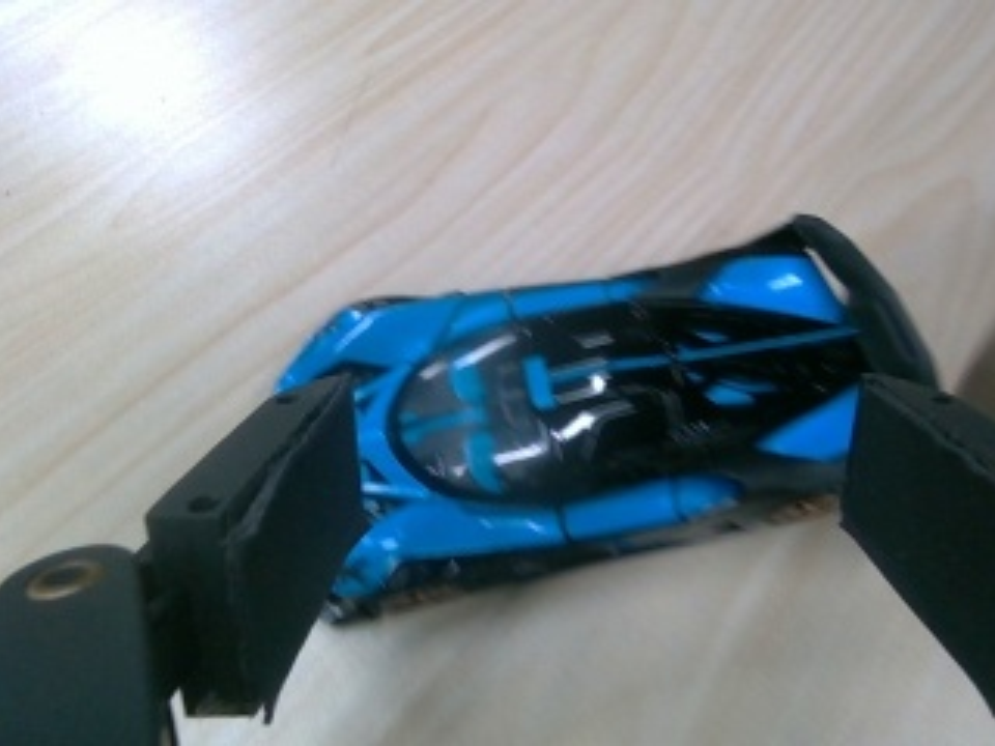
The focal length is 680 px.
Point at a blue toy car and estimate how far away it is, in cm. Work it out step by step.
Pixel: (604, 414)
Edge pixels: (579, 285), (642, 544)
Apparent span = sqrt((642 - 579)**2 + (544 - 285)**2) = 267 px
True span ~ 6.1 cm
Depth = focal length * true span / apparent span = 680 * 6.1 / 267 = 15.5 cm
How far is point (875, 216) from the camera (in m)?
0.215
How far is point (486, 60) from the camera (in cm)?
23.2
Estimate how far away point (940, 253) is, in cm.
21.0
